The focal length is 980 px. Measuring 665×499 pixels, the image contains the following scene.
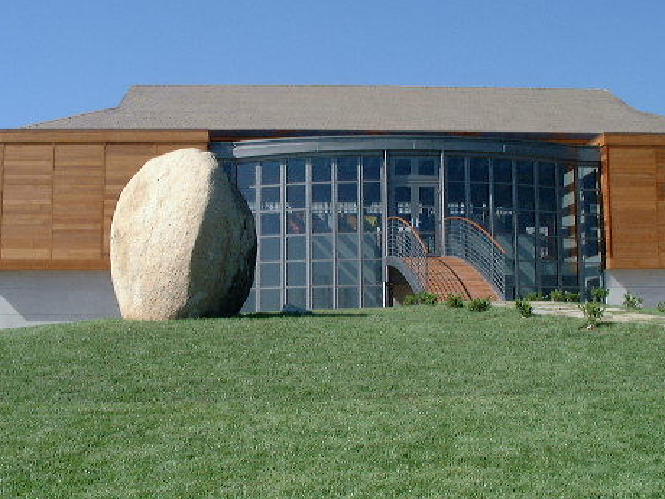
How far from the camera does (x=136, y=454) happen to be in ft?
30.3

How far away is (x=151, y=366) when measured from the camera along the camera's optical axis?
1365cm

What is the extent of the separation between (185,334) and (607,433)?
8.03 m

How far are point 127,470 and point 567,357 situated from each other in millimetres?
7504

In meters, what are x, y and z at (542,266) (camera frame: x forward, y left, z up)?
(31.98, -6.93, -0.57)

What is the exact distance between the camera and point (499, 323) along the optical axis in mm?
17608

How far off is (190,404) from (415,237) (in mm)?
17873

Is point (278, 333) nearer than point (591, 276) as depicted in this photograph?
Yes

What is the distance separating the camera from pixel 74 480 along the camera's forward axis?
8544 mm

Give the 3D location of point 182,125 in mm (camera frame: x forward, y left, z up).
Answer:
(35243, 5352, 4457)

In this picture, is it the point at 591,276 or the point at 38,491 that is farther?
the point at 591,276

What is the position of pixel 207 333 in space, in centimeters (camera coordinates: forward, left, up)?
(1596, 202, -135)

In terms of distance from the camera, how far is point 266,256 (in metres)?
31.4

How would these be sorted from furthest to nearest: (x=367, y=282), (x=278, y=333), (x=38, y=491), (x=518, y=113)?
1. (x=518, y=113)
2. (x=367, y=282)
3. (x=278, y=333)
4. (x=38, y=491)

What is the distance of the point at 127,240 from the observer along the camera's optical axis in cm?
1803

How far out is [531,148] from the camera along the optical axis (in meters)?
31.5

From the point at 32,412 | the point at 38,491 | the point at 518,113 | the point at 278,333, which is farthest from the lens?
the point at 518,113

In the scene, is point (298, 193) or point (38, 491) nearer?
point (38, 491)

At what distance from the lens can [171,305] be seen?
17.5 meters

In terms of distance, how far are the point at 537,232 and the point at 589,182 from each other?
116 inches

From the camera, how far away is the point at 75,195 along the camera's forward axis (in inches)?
1268

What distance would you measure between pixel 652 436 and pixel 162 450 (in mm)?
4740

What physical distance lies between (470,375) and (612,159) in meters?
21.1
